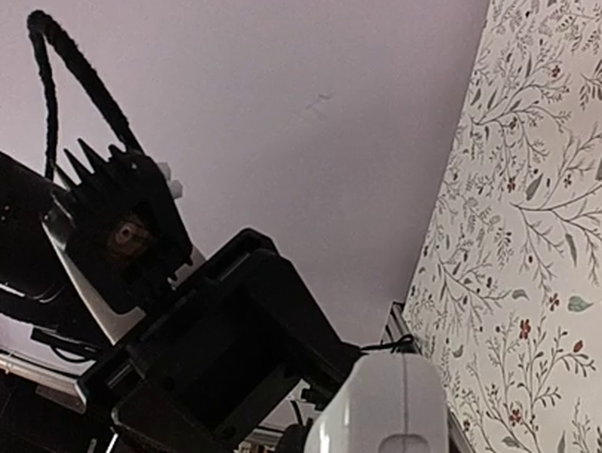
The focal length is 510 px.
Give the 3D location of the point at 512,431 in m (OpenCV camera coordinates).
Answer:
(0.173, 0.176, 0.378)

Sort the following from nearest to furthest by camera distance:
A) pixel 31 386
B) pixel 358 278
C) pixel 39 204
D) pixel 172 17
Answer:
pixel 39 204 < pixel 172 17 < pixel 358 278 < pixel 31 386

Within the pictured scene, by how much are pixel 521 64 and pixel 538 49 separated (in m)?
0.04

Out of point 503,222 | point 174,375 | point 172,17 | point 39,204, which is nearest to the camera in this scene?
point 174,375

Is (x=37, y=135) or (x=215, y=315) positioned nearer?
(x=215, y=315)

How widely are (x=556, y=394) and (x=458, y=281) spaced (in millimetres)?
259

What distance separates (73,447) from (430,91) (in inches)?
37.49

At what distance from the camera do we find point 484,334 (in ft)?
1.58

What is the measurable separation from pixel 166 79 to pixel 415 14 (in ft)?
1.31

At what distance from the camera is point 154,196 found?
14.7 cm

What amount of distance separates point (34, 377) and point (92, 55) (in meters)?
0.58

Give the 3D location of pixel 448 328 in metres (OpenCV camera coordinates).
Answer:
(0.173, 0.124, 0.577)

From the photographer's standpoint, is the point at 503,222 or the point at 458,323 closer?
the point at 503,222

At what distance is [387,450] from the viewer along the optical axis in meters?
0.06

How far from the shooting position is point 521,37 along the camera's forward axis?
1.755ft

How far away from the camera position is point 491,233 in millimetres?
519

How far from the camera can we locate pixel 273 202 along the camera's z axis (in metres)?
0.79

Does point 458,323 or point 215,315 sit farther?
point 458,323

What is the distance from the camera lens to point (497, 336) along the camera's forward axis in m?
0.45

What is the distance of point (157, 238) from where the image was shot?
0.16 meters

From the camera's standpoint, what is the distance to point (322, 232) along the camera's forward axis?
2.625ft

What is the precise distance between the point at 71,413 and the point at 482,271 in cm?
87.9

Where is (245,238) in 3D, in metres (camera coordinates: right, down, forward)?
(-0.023, 0.005, 0.209)
